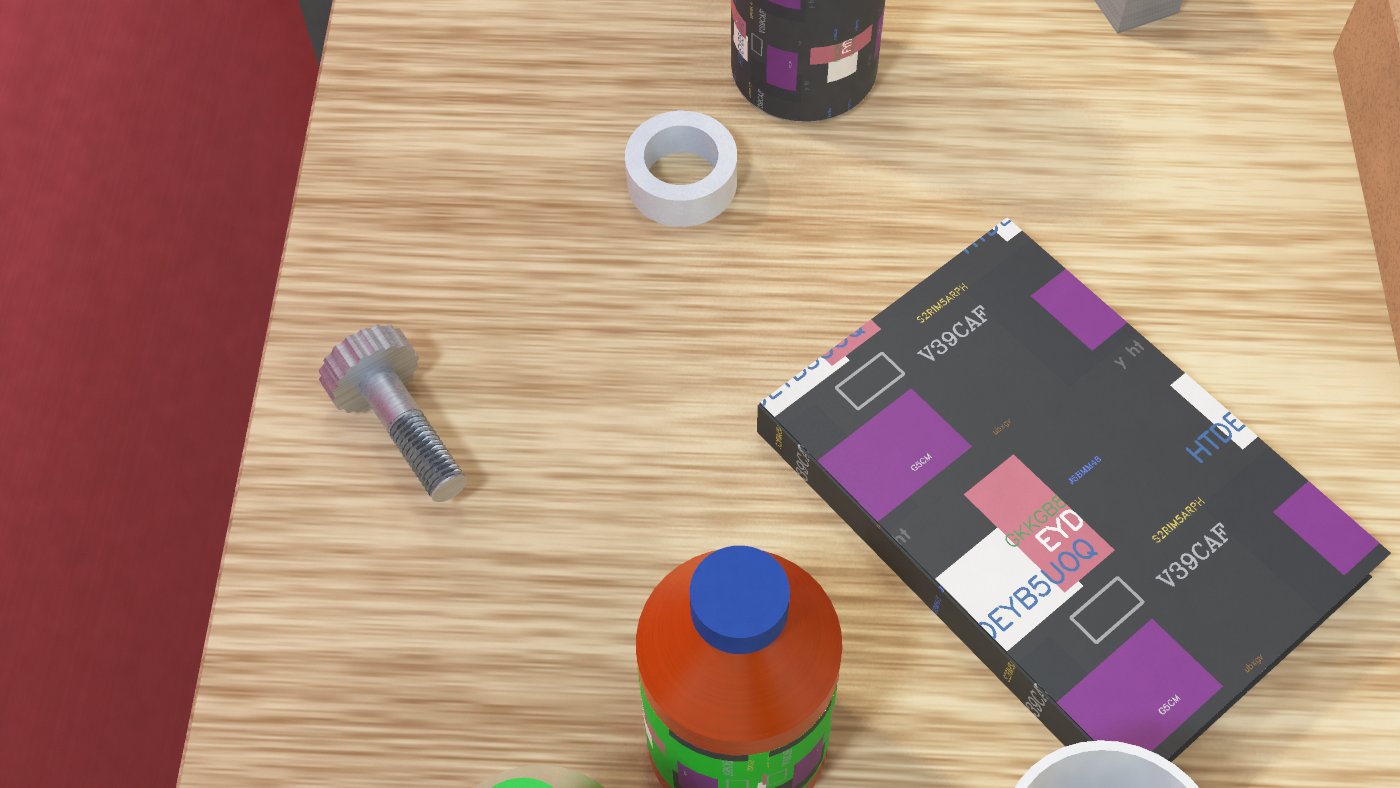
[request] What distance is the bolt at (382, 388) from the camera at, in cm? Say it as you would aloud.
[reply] Sixty-eight centimetres.
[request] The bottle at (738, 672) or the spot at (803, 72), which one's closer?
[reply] The bottle at (738, 672).
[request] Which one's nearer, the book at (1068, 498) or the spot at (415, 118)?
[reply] The book at (1068, 498).
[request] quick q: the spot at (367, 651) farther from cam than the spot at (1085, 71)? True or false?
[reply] False.
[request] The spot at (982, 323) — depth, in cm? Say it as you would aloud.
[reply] Seventy centimetres.
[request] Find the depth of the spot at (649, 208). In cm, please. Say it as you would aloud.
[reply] Seventy-five centimetres.
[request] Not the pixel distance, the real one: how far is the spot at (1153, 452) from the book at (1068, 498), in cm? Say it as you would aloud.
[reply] Four centimetres.
